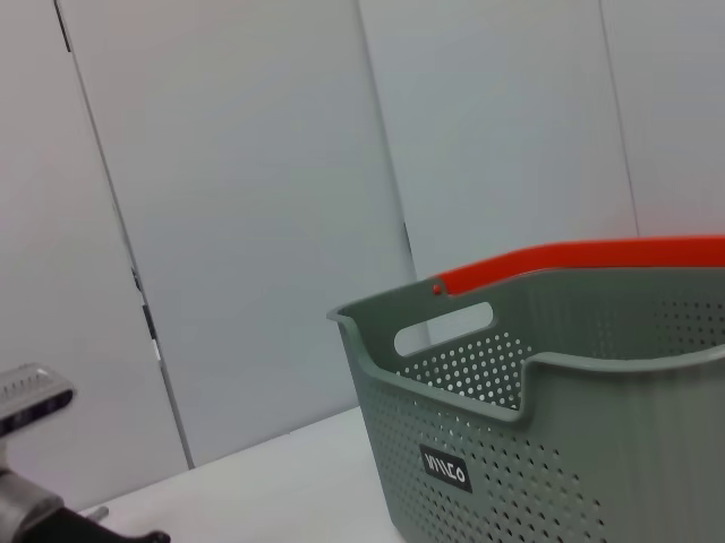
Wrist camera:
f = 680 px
Question: the camera and point (365, 22) less than 500 millimetres apart?
Answer: no

Question: Assess if point (360, 86) is at a larger distance from the camera than point (49, 146).
Answer: yes

Question: How far off is point (121, 474) from point (5, 299)? Answer in mm. Roughly is fine. Write numbers in words.
Answer: two hundred forty-eight millimetres

Question: From this vantage point, how far off is point (121, 474)? Answer in mm. Roughly is fine. Write numbers in words.
Answer: eight hundred thirty-six millimetres

Question: What depth does the camera see point (207, 253) at? Answer in mm. Roughly is fine. Write numbers in words.
Answer: eight hundred sixty-four millimetres

Question: Give the depth of point (178, 95) relative to the camera. Answer in mm. Roughly is fine. Write numbers in words.
Answer: eight hundred forty millimetres

Question: I'd like the distance from the camera to point (5, 299). Answer in mm. Roughly is fine. Write numbers in words.
Answer: seven hundred seventy-nine millimetres

Question: What is the direct line distance between point (207, 253) and point (49, 146)? Answer in mm. Roughly is fine. Write numbers in words.
Answer: two hundred fifteen millimetres

